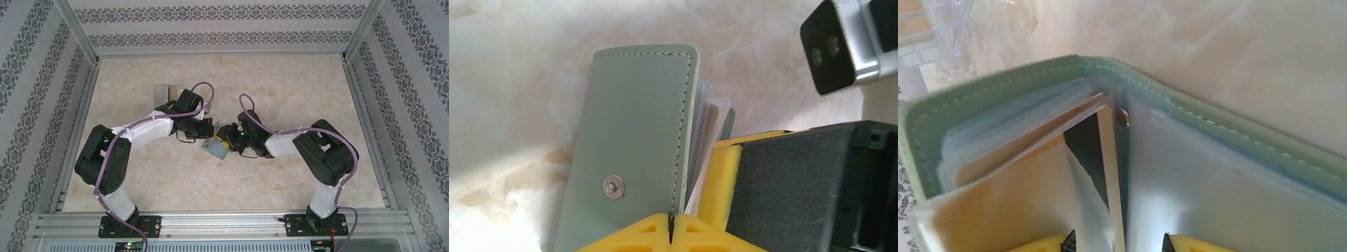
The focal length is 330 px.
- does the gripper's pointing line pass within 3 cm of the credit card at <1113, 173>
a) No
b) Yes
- b
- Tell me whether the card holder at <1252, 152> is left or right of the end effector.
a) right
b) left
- a
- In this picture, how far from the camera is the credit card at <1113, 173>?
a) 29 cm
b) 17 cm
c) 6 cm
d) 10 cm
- d
